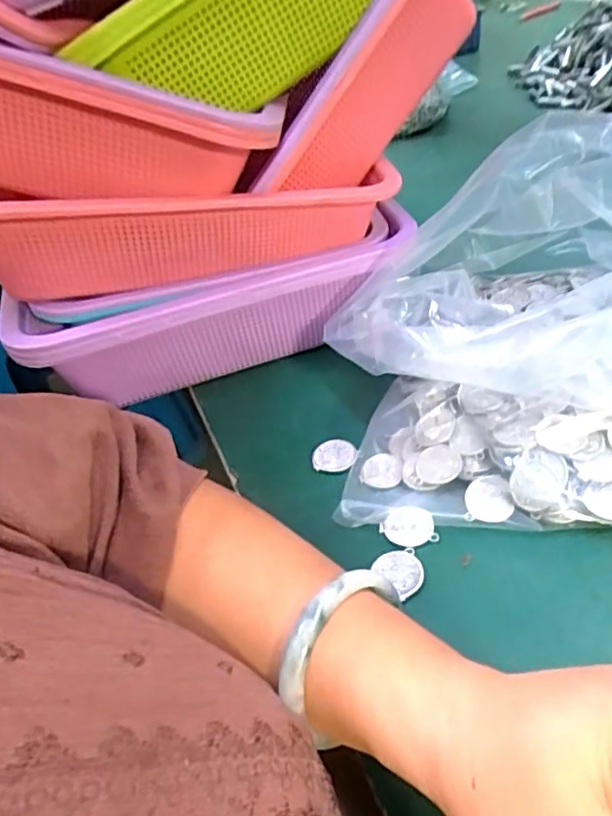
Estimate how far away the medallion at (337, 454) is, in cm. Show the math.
Edge pixels: (311, 455), (357, 455)
Real span ≈ 3.1 cm
Span in pixels = 357 − 311 = 46 px
Focal length ≈ 610 px
Depth = focal length × real span / span in pixels = 610 × 3.1 / 46 = 41.1 cm
